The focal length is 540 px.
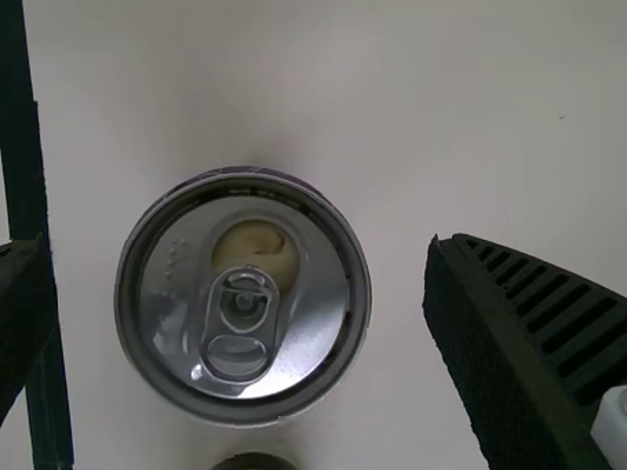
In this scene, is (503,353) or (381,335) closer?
(503,353)

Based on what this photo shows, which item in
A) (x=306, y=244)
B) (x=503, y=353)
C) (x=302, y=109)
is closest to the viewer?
(x=503, y=353)

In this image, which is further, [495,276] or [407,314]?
[407,314]

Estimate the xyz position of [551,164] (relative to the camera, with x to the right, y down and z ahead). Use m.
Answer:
(0.120, -0.036, 0.279)

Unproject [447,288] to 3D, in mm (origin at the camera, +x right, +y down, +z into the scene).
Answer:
(25, 10, 106)

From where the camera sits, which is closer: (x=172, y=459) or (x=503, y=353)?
(x=503, y=353)

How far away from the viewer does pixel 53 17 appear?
0.801ft

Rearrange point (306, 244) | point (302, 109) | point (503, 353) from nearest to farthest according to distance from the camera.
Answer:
1. point (503, 353)
2. point (306, 244)
3. point (302, 109)

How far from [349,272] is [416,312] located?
0.168 m

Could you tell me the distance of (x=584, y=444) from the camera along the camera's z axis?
0.215 ft

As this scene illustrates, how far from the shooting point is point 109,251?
256 mm

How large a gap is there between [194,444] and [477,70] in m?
0.232

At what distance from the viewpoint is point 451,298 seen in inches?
4.10

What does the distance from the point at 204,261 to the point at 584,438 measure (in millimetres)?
75

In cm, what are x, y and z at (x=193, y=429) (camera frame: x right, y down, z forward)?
(-6.0, 9.6, 26.8)

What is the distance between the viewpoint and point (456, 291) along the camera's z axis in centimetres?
10.1

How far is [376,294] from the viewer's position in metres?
0.273

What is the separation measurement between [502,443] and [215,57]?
22.1 cm

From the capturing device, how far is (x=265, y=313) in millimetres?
116

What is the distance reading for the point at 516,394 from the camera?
77 millimetres

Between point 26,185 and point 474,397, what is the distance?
9.11 inches

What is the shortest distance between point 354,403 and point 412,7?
0.198 metres

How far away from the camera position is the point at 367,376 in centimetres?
27.7
